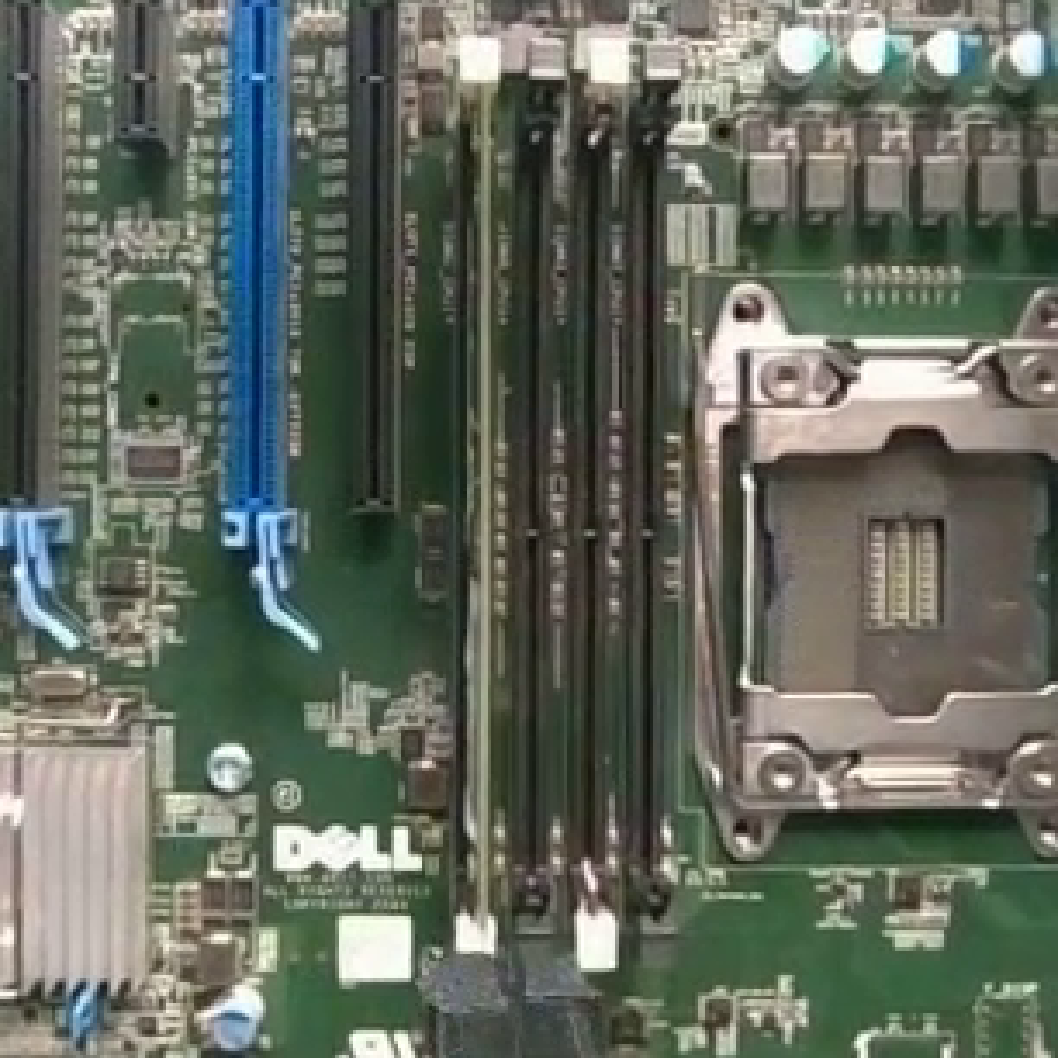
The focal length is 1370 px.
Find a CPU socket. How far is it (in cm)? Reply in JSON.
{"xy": [907, 541], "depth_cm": 24.5}
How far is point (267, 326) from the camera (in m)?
0.238
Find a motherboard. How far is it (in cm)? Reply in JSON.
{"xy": [586, 368], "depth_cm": 24.4}
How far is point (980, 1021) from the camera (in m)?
0.247
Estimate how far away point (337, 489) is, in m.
0.246
